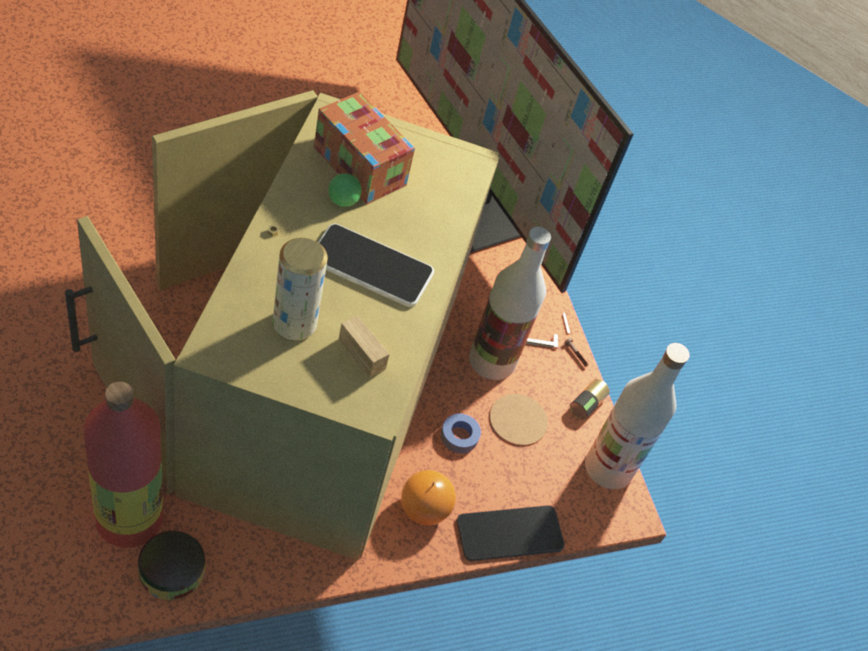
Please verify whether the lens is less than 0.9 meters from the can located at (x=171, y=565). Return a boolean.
false
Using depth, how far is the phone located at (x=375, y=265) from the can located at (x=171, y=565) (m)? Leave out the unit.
0.47
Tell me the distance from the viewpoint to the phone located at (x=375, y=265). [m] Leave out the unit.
1.45
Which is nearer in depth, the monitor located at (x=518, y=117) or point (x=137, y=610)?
point (x=137, y=610)
